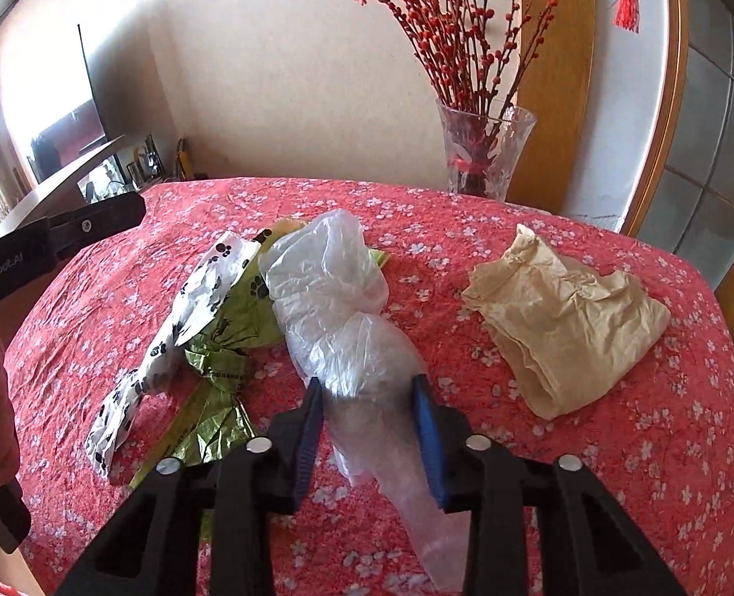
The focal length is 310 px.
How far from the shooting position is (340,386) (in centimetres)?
10.6

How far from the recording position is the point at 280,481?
6.2 centimetres

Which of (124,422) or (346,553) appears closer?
(346,553)

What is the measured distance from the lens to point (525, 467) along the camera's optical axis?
62mm

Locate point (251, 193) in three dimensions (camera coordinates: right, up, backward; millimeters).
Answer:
(-114, 104, -279)

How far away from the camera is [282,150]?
2.669 feet

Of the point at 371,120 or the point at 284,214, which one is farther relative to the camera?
the point at 371,120

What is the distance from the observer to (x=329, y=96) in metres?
0.658

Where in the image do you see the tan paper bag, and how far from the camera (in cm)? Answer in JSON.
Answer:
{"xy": [562, 323], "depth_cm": 14.2}

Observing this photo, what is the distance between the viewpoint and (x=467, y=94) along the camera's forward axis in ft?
1.014

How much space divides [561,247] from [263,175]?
916mm

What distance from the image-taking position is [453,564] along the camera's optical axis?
0.078m

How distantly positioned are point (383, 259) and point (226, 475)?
0.153 metres

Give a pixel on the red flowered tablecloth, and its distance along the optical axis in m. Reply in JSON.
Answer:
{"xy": [622, 434], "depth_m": 0.103}

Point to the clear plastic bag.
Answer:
(339, 303)

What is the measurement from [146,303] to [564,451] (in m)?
0.273

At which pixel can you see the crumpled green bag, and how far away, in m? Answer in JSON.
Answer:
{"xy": [218, 378], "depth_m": 0.130}

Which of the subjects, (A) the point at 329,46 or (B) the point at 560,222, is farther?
(A) the point at 329,46

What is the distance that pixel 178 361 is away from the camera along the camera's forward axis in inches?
5.46

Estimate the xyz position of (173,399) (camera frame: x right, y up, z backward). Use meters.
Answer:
(-0.103, -0.053, -0.137)

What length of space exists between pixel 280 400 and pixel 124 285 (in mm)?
190
